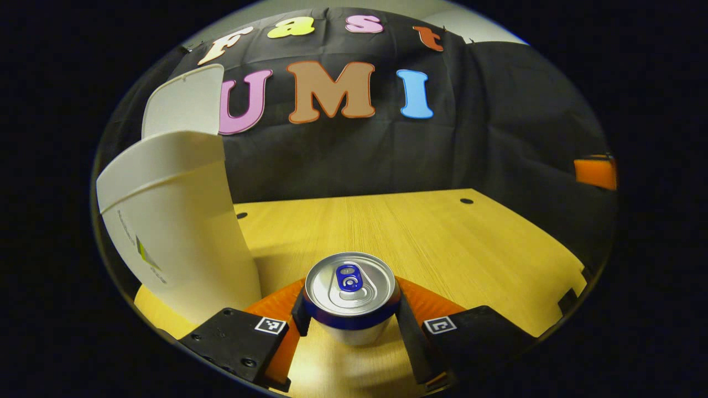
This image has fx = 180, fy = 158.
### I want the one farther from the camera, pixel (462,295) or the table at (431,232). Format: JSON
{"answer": "table at (431,232)"}

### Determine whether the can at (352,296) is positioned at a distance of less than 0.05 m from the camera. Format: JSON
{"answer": false}

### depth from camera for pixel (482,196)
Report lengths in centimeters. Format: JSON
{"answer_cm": 59.2}

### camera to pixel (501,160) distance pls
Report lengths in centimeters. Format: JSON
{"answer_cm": 54.9}

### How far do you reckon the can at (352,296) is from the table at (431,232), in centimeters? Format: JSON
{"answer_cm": 34.8}

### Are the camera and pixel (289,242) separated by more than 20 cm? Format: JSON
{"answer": true}

